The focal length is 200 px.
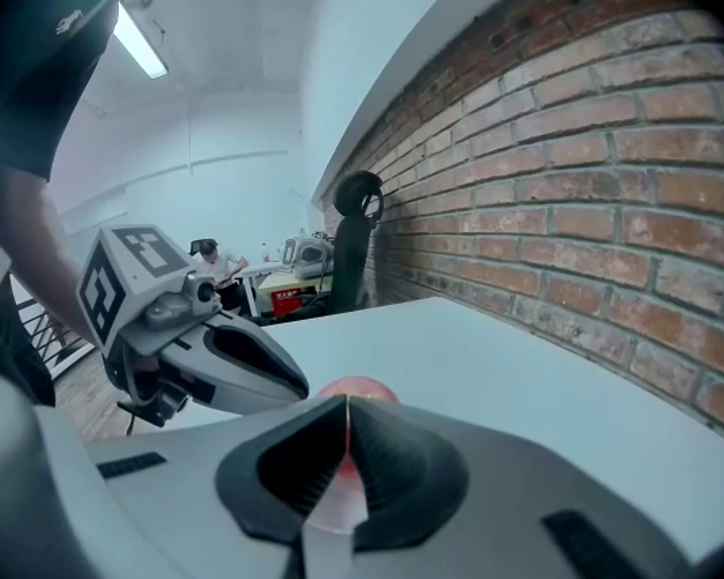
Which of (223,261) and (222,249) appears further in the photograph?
(222,249)

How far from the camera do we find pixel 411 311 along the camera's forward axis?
52.0 cm

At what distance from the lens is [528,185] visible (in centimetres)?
30.5

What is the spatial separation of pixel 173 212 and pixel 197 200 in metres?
0.342

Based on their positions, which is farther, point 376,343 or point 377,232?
point 377,232

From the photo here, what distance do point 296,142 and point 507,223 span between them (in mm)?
2623

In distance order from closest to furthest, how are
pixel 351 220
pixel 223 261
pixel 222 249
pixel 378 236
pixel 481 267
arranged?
pixel 481 267
pixel 351 220
pixel 378 236
pixel 223 261
pixel 222 249

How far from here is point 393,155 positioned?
732 millimetres

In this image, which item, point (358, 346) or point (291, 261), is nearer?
point (358, 346)

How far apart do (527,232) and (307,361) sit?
0.476 m

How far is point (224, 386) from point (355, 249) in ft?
2.014

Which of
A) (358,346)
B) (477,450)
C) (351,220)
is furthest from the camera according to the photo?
(351,220)

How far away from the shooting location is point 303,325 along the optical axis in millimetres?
467

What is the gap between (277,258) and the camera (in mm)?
2246

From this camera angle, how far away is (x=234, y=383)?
0.363 feet

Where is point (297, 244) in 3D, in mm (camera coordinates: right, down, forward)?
(-342, -241, 1052)

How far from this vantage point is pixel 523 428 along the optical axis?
166mm

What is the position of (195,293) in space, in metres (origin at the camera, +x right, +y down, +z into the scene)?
(-0.133, 0.002, 0.135)

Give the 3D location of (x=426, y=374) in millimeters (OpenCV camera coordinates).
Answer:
(97, 126, 283)

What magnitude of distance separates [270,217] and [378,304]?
1.808m

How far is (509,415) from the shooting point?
18.8cm

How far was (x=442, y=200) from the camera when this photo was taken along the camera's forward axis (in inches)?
21.32

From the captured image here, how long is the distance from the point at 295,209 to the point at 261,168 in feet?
2.128
